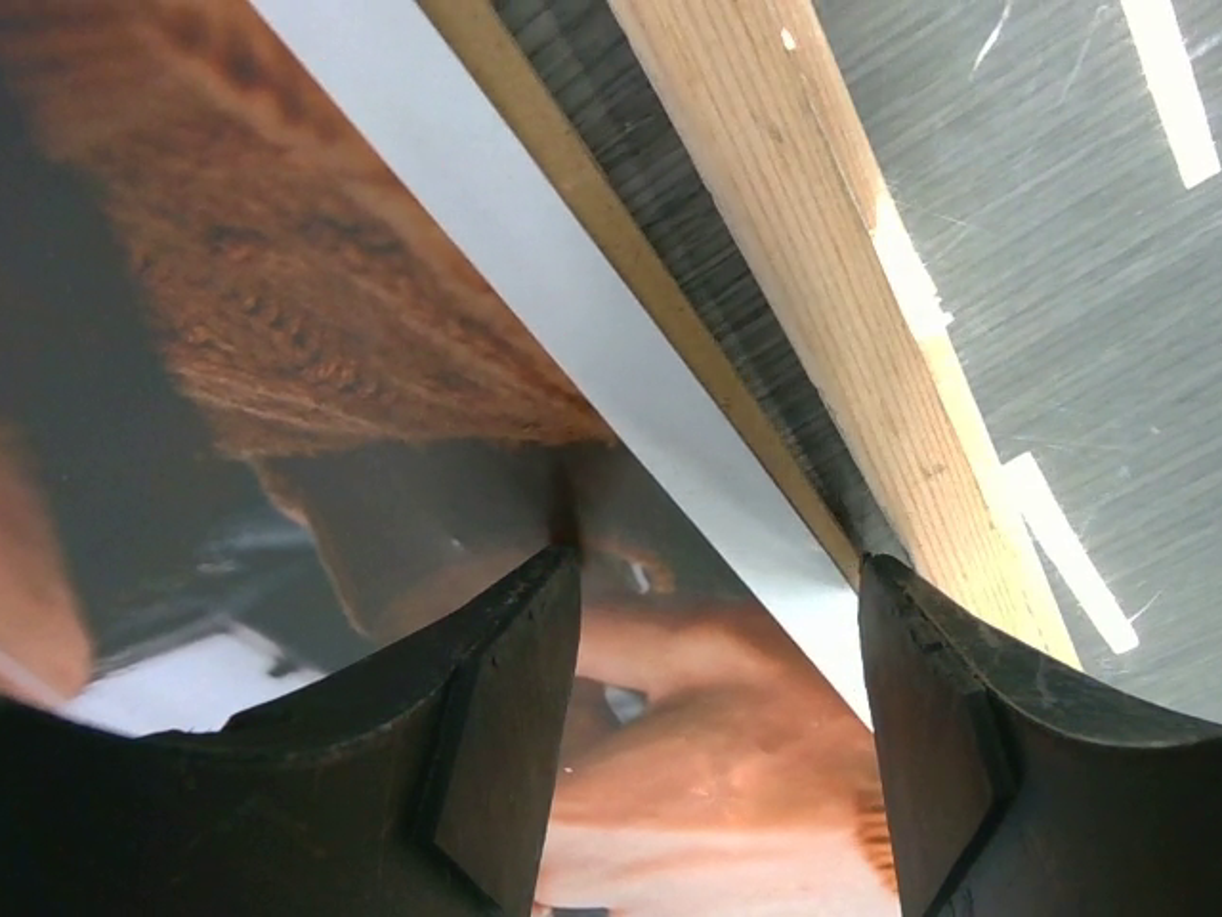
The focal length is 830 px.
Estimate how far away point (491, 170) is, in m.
0.110
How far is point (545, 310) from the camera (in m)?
0.123
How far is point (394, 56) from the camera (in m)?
0.102
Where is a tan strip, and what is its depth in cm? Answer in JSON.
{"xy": [734, 58], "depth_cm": 10.6}
